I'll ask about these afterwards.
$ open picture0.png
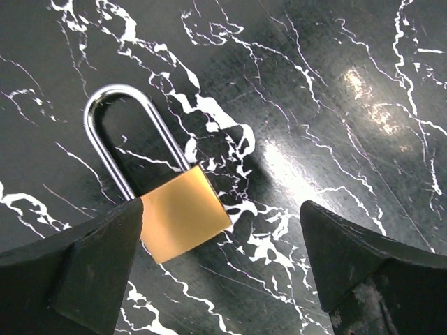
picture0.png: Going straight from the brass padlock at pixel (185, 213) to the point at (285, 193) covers 2.8 in.
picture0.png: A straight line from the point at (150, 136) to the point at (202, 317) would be 5.4 in long.
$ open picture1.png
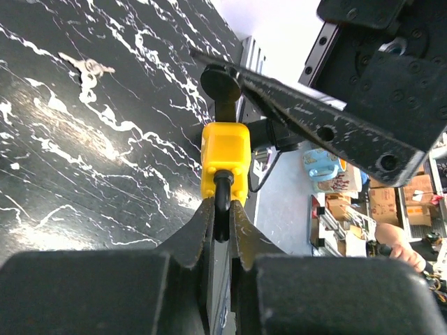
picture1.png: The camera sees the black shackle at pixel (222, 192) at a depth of 5.2 in.
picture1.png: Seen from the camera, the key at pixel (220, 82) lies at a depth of 5.6 in.
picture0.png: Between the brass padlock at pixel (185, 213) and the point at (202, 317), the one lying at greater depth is the point at (202, 317).
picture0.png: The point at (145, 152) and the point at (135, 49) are 2.6 in apart.
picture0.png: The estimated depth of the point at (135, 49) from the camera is 6.7 in.
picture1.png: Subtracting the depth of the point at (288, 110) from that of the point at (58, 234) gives 5.4 in.
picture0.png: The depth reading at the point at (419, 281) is 2.3 in.
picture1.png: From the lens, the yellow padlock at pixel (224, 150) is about 5.7 in away.
